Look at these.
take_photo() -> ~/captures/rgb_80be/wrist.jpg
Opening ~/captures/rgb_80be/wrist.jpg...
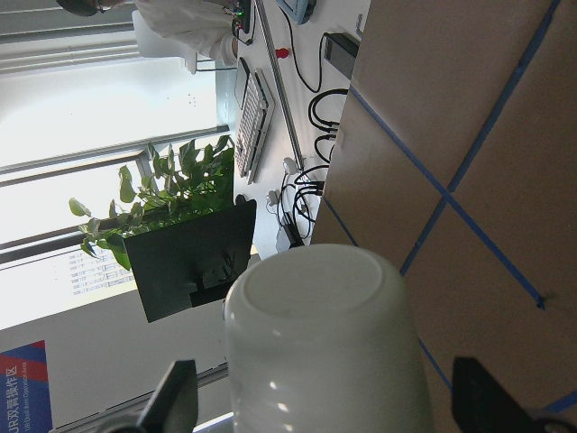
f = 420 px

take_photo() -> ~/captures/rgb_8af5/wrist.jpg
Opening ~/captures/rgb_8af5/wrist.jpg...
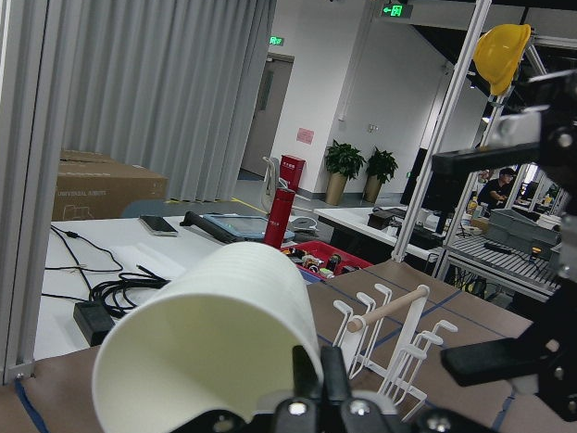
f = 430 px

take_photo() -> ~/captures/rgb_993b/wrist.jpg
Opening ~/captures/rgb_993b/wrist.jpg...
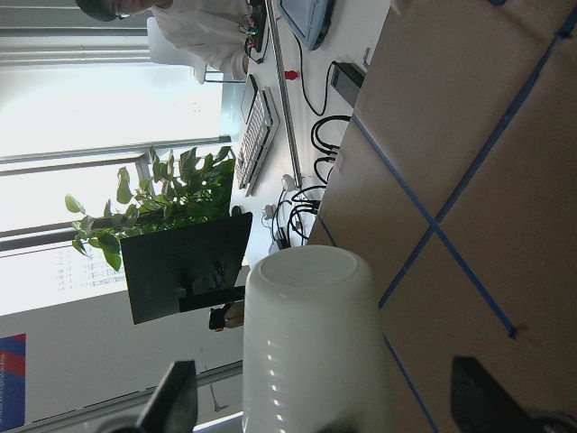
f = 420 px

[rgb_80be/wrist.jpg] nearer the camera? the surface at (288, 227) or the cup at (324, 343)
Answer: The cup at (324, 343)
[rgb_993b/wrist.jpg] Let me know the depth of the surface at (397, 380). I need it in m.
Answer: 0.679m
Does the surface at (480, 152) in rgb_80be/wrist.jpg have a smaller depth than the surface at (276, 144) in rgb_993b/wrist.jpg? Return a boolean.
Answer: True
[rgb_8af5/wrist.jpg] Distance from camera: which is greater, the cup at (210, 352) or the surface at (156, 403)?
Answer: The cup at (210, 352)
